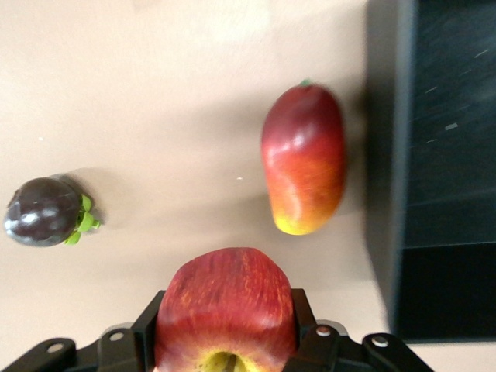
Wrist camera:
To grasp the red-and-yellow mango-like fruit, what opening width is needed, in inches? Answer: 2.4 inches
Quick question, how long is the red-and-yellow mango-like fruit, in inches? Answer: 4.4 inches
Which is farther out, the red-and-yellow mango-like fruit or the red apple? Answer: the red-and-yellow mango-like fruit
